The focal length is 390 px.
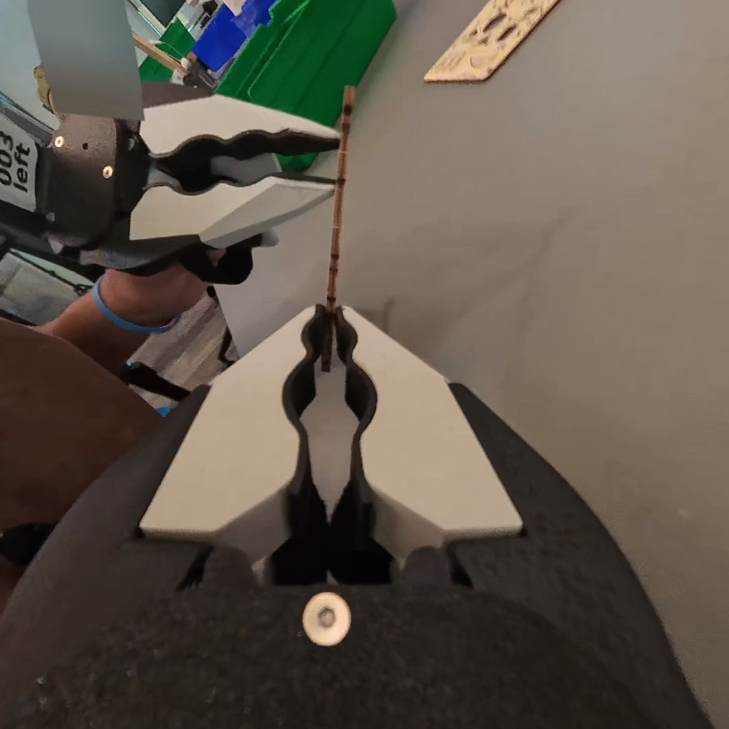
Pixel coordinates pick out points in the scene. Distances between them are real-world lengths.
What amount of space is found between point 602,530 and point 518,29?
39.3 cm

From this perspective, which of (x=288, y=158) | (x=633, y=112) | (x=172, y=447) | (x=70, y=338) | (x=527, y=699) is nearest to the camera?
(x=527, y=699)

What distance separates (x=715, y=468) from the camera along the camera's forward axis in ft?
0.45

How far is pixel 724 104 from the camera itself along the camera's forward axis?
19.0 centimetres

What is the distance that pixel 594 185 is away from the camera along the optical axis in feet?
0.69

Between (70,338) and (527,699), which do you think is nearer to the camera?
(527,699)

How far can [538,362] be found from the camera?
18.6 centimetres

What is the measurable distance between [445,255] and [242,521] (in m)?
0.22

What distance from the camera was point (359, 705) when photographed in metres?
0.04

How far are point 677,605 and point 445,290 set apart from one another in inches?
6.61

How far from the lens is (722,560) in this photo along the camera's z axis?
0.416ft

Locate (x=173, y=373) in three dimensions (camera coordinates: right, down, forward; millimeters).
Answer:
(-1061, 43, 2064)

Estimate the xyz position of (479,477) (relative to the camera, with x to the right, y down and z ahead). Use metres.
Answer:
(0.021, 0.021, 0.075)

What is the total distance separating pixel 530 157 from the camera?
0.814ft

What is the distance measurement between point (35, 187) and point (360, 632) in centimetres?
25.0

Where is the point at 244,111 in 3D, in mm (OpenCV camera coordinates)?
(-54, -113, 165)

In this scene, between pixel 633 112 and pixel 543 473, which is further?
pixel 633 112

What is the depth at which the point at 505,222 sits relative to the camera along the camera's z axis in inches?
9.28

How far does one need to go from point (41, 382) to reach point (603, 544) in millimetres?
321

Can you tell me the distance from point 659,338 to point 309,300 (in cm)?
23.6

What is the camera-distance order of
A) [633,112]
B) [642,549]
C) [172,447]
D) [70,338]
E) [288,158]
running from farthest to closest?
[288,158], [70,338], [633,112], [642,549], [172,447]

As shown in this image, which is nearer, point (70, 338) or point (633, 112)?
point (633, 112)

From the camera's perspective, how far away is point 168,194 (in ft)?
0.56
